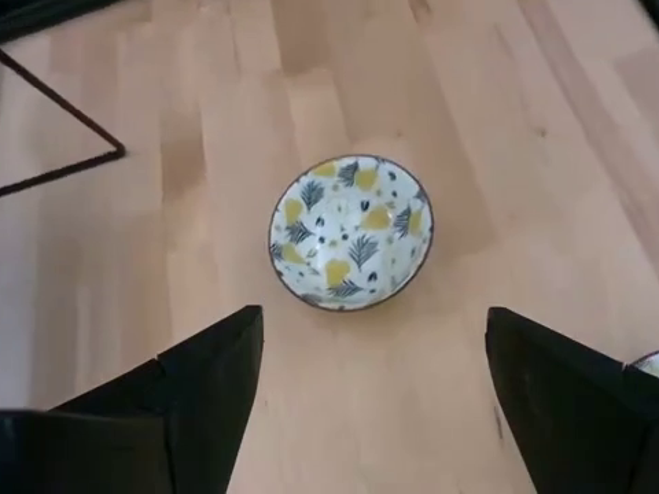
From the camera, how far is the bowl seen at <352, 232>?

36.8 centimeters

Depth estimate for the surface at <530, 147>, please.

37.0 centimeters

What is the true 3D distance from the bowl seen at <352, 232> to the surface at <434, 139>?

11.4 centimeters

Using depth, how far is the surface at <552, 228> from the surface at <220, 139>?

31.5 centimeters

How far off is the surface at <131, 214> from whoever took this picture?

43.8 centimeters

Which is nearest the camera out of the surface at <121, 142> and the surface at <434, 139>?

the surface at <434, 139>

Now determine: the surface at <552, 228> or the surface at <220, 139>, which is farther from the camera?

the surface at <220, 139>

